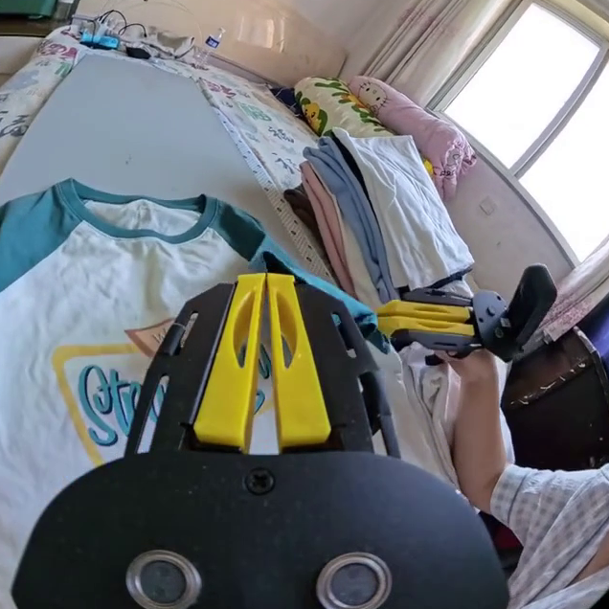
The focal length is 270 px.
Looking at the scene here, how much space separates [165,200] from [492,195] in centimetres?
156.9

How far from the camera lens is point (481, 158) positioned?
1176 mm

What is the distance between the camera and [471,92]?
1.26m

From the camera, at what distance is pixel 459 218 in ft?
4.35

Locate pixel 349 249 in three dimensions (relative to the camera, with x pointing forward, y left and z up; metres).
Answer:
(0.430, -0.074, 0.088)

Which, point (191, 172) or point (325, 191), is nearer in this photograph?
point (191, 172)

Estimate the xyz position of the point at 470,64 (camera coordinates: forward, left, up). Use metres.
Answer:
(1.150, -1.208, 1.524)

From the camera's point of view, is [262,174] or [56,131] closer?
[56,131]

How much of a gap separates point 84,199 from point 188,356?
0.914 ft

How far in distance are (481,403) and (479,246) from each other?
1279 mm

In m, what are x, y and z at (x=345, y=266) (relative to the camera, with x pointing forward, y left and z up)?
(0.435, -0.067, 0.061)

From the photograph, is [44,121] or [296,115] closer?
[44,121]

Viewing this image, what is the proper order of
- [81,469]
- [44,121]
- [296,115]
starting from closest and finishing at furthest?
[81,469] → [44,121] → [296,115]

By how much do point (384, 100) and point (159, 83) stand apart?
1.08m

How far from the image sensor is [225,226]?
32.4 centimetres

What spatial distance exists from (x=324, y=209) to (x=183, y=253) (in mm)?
273

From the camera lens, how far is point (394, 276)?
1.326ft

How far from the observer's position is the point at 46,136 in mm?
214

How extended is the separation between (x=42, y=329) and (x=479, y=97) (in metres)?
2.23

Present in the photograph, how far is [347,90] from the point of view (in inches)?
45.70

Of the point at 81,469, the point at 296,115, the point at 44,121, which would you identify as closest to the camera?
the point at 81,469

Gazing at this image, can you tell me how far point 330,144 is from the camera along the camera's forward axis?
17.42 inches

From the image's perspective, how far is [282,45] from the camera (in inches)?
49.43
